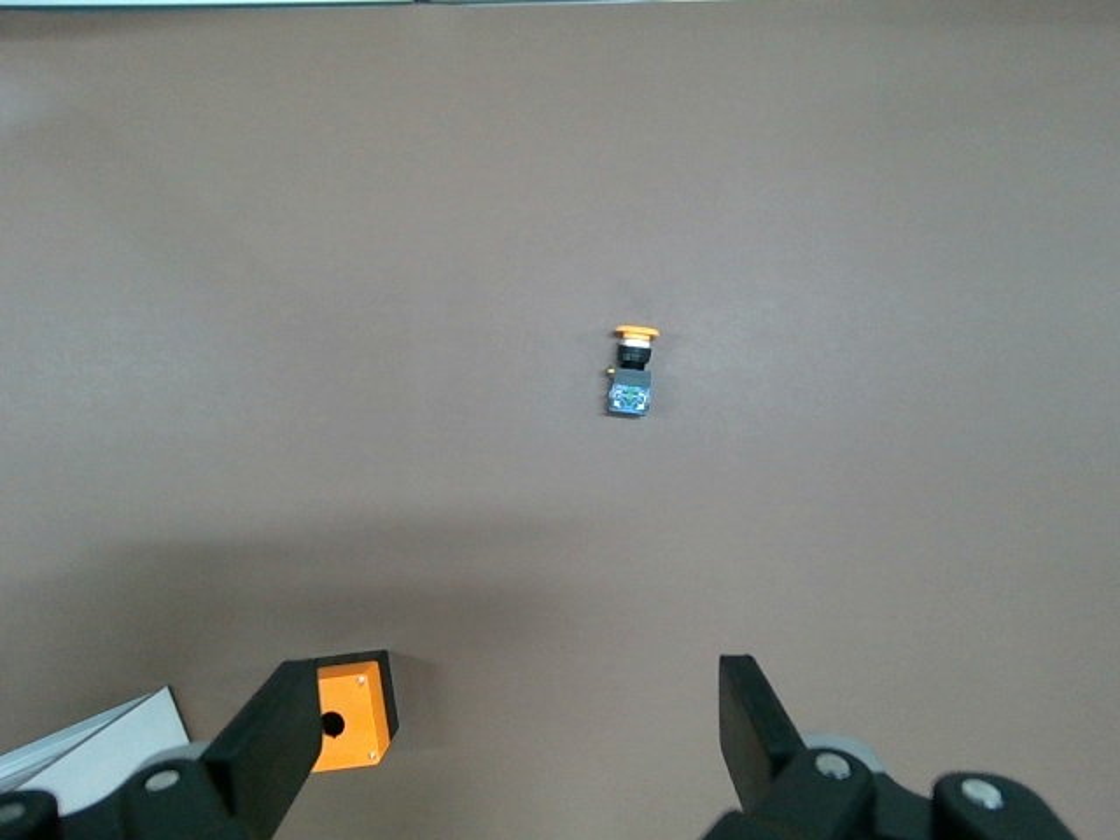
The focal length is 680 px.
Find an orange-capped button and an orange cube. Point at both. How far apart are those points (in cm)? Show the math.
Orange-capped button: at (630, 371), depth: about 59.2 cm
Orange cube: at (350, 718), depth: about 56.6 cm
Gap across the image: about 37.7 cm
Depth gap = 59.2 - 56.6 = 2.6 cm
Straight-line distance = sqrt(gap across the image^2 + depth gap^2) = sqrt(37.7^2 + 2.6^2) = 37.8 cm
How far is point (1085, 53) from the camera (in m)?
0.607
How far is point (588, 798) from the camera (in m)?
0.628
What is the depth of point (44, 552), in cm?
63.3
